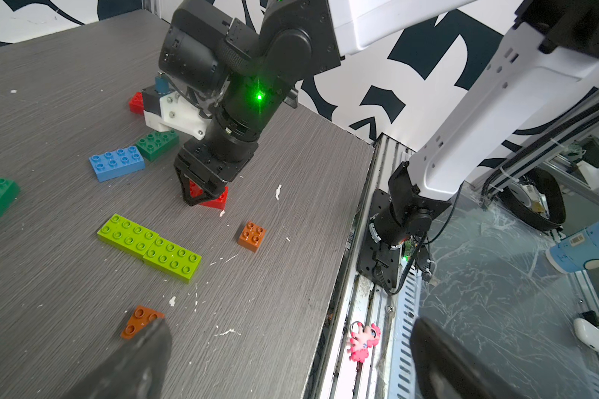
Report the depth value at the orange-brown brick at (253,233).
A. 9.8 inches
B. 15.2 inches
B
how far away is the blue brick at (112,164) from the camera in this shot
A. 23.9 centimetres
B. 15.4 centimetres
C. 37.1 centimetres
C
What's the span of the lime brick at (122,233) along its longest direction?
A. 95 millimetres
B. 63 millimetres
B
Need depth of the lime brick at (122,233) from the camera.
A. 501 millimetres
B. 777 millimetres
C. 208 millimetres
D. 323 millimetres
D
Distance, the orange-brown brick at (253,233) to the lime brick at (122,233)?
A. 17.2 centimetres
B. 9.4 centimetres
A
